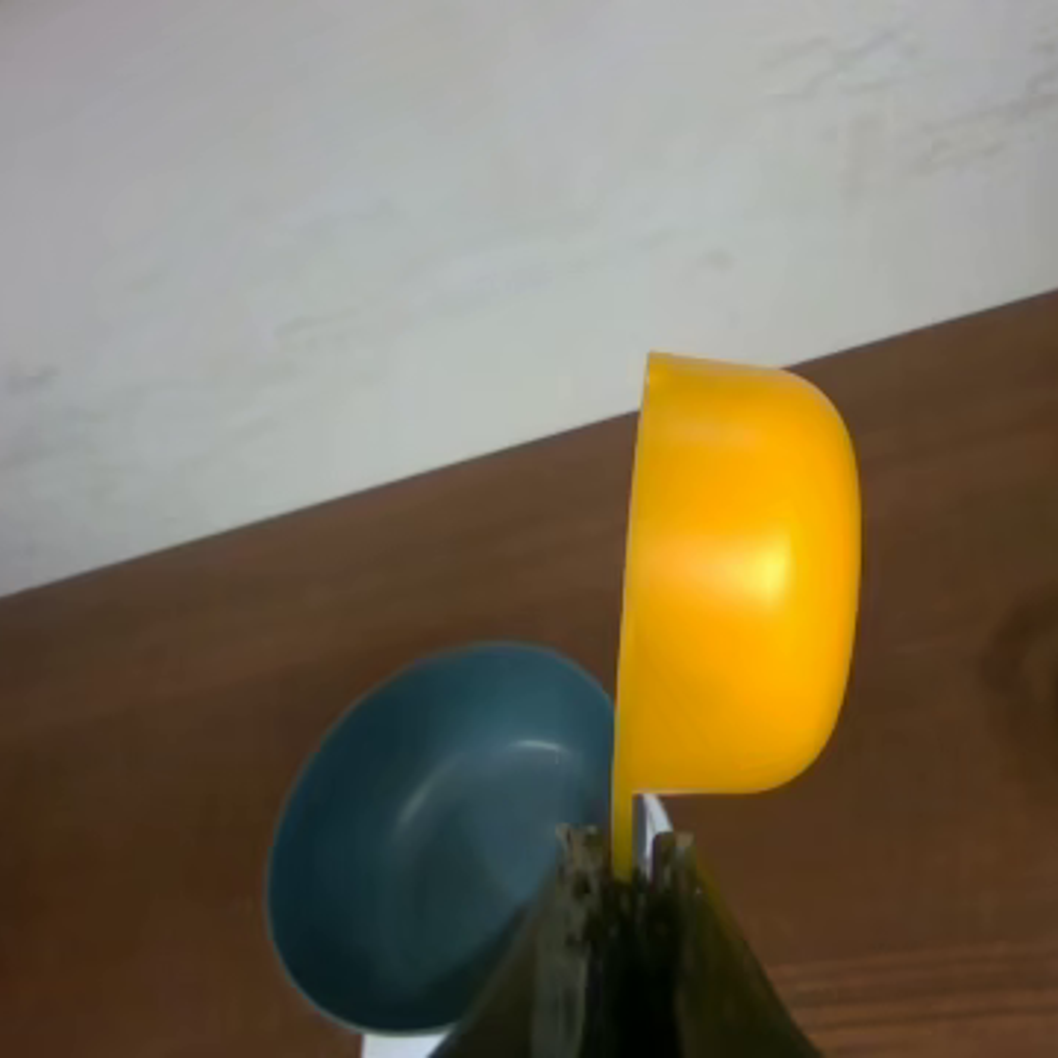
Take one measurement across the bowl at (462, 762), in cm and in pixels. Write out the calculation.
Actual size ≈ 16.8 cm
Edge pixels: (305, 995), (554, 656)
Apparent size = sqrt((554 - 305)^2 + (995 - 656)^2) = 421 px
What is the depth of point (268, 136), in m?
0.524
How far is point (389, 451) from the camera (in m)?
0.699
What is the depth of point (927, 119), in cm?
53.9
